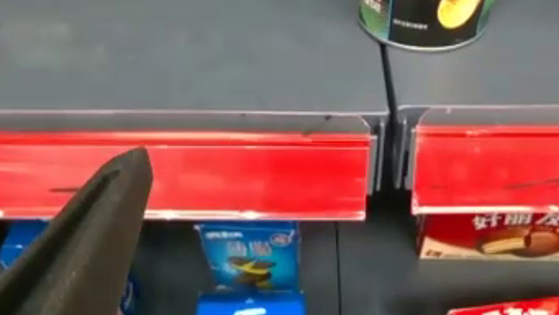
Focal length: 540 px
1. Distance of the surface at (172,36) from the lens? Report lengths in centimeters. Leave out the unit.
27.8
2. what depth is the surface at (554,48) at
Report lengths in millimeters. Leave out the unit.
256
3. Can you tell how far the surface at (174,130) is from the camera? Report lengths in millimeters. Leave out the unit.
244
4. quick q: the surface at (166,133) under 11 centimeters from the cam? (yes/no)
No
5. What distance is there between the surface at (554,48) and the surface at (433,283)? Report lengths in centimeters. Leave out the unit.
42.4
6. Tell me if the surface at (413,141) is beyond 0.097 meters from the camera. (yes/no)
Yes
